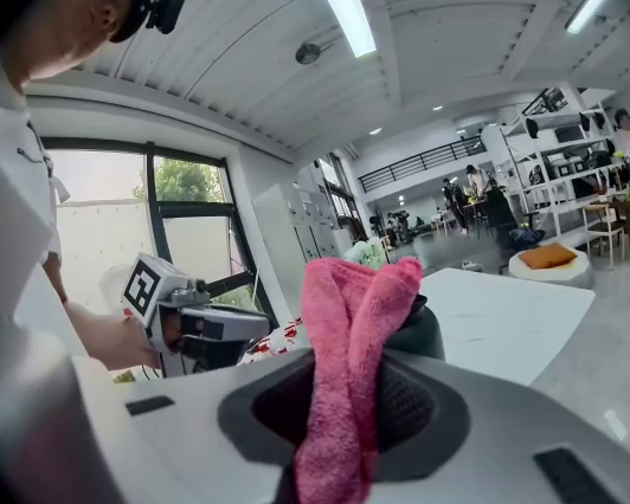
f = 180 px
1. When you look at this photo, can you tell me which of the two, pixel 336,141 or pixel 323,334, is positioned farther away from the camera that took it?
pixel 336,141
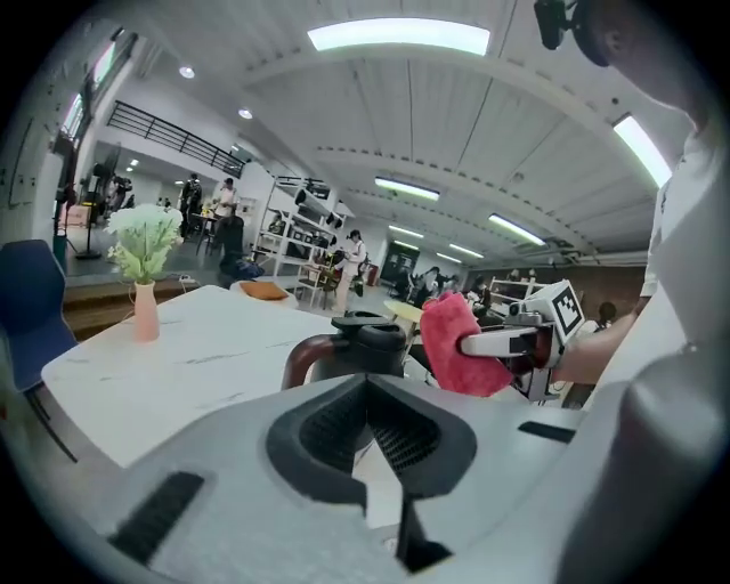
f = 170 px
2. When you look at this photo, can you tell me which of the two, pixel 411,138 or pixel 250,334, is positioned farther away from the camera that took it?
pixel 411,138
